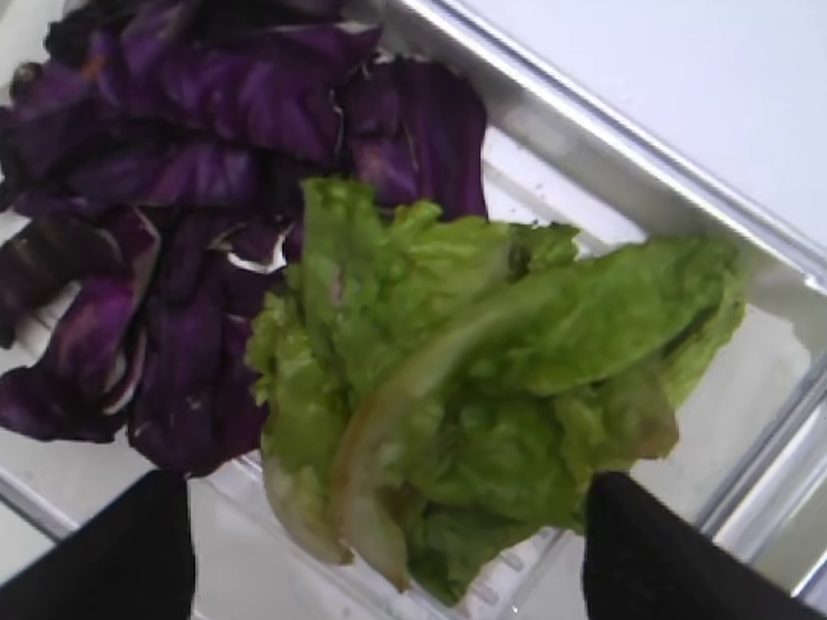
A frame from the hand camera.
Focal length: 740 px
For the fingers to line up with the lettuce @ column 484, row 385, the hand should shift 2.2 centimeters to the right.
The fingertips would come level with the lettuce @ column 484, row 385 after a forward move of 5.0 centimeters.
